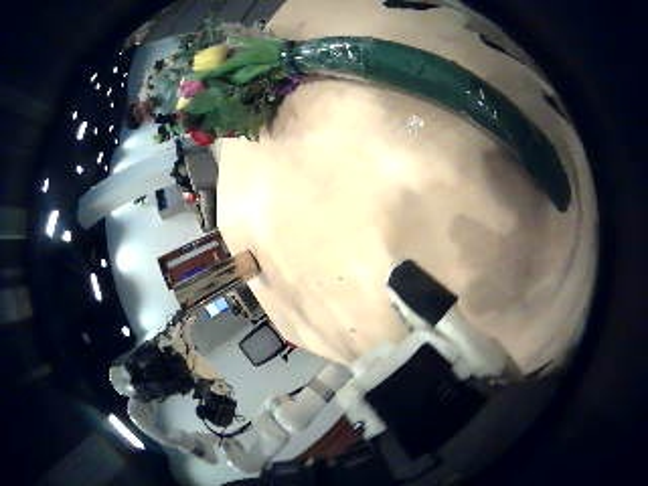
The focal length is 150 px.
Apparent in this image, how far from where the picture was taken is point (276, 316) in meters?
0.635

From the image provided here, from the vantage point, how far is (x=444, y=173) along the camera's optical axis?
103 mm

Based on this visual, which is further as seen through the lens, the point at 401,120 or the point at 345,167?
the point at 345,167

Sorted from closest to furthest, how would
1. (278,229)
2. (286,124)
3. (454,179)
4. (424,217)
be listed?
(454,179) < (424,217) < (286,124) < (278,229)

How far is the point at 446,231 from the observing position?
119 millimetres

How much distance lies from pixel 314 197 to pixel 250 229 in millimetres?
297

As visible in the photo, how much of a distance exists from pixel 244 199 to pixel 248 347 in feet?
6.566

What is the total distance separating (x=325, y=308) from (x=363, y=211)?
23.5cm

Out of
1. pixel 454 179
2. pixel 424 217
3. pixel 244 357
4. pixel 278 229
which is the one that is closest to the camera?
pixel 454 179

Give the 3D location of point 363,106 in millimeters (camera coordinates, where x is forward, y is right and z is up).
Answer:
(122, 45, 136)

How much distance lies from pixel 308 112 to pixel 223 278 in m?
0.467

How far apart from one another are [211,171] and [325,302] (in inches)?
122.44

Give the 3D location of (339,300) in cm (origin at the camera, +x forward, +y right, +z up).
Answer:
(26.9, 3.7, -11.3)

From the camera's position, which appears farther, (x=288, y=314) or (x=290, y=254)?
(x=288, y=314)

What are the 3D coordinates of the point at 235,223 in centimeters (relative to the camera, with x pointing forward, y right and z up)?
(50.8, -29.8, 5.5)

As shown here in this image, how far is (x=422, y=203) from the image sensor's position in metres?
0.127

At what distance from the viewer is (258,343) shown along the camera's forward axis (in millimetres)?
1631

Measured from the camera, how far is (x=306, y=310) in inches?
15.12

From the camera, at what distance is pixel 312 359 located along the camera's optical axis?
186.5cm

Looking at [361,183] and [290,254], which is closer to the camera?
[361,183]

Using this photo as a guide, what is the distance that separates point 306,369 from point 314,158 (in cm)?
244.0

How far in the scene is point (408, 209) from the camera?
0.454 ft

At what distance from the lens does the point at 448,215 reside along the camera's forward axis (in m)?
0.113
